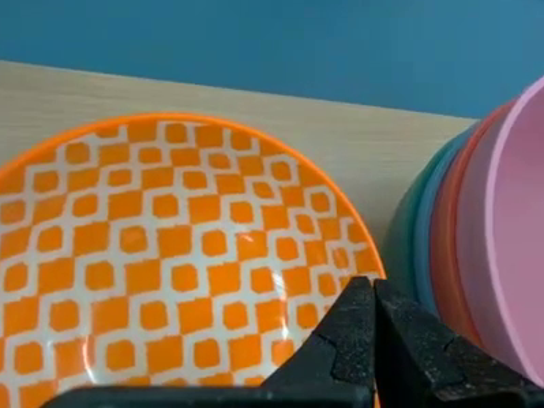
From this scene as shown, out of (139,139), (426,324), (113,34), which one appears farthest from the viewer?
(113,34)

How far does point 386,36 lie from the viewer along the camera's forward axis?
510 mm

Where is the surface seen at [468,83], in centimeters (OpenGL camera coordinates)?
(24.2, 14.8, -52.1)

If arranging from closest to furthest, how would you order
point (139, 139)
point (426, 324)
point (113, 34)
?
1. point (426, 324)
2. point (139, 139)
3. point (113, 34)

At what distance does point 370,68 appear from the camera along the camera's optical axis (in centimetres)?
48.9

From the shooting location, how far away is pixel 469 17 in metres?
0.559

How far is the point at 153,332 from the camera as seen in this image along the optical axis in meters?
0.179

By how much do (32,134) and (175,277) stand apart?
4.08 inches

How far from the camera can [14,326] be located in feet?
0.510

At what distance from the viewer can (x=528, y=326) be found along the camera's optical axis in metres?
0.206

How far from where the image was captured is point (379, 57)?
49.6 centimetres

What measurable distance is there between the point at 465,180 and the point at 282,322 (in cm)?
9.3

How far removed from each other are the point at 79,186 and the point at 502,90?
21.04 inches

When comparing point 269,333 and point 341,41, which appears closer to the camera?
point 269,333

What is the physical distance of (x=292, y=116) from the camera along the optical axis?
10.28 inches

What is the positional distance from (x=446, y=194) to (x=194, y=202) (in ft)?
0.320

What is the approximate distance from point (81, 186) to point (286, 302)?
0.295ft

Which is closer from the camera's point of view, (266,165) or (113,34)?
(266,165)

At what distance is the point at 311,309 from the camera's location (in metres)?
0.182

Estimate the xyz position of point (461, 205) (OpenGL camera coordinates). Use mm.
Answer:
(67, 0, -149)

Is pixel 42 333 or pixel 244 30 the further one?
pixel 244 30

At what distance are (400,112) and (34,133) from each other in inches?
8.25

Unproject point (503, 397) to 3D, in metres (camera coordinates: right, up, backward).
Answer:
(0.021, -0.017, -0.036)
